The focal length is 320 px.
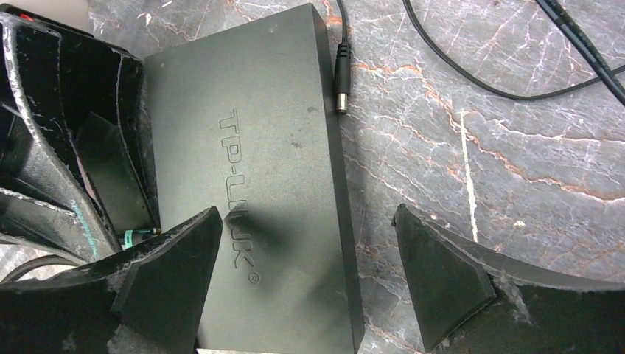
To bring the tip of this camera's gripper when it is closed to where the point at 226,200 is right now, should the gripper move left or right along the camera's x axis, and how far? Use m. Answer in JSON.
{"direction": "left", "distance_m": 0.040}

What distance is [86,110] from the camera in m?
0.176

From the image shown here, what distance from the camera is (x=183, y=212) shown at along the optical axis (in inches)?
6.61

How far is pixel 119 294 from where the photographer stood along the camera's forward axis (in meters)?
0.071

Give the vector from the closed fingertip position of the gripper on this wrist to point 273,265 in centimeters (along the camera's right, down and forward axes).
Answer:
(-1.6, 2.5, 0.2)

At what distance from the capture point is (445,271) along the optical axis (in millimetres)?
95

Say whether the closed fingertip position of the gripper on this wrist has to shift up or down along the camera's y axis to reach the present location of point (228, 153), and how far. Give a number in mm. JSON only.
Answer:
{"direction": "up", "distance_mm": 29}

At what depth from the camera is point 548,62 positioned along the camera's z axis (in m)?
0.134

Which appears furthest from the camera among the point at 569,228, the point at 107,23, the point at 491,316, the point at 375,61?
the point at 107,23

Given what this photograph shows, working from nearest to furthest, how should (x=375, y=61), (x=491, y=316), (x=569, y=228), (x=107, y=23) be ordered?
(x=491, y=316) → (x=569, y=228) → (x=375, y=61) → (x=107, y=23)

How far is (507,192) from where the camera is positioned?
139 mm

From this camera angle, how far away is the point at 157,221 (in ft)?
0.635

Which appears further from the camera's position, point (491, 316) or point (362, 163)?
point (362, 163)

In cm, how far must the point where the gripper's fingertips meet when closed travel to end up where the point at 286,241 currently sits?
1.6

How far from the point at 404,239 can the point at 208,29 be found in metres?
0.165

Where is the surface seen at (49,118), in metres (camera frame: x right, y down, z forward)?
(-0.120, -0.027, 0.145)

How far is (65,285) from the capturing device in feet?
0.200

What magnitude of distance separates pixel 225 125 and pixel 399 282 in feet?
0.377

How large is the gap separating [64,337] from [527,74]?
0.176 m

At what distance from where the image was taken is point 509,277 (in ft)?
0.229

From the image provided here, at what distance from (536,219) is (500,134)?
40 mm

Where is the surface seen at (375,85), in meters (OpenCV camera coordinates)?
(0.032, -0.046, 0.159)

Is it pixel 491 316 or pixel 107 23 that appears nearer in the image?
pixel 491 316

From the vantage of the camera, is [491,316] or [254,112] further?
[254,112]

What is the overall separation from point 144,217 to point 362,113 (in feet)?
0.458

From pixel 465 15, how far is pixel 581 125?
2.70 inches

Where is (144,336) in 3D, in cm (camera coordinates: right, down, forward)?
(-4.3, 4.0, 8.1)
